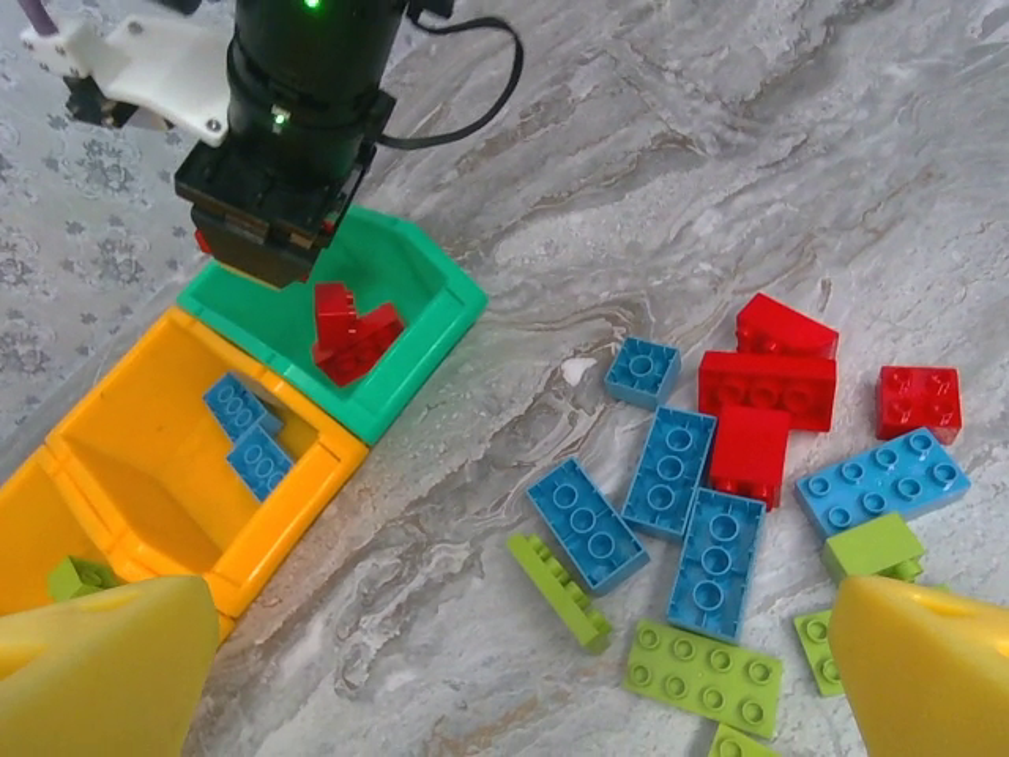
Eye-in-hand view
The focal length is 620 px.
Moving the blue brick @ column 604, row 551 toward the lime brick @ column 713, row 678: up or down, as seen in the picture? down
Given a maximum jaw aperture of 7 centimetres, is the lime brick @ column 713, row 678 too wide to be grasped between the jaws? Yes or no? no
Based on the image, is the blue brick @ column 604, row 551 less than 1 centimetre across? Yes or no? no
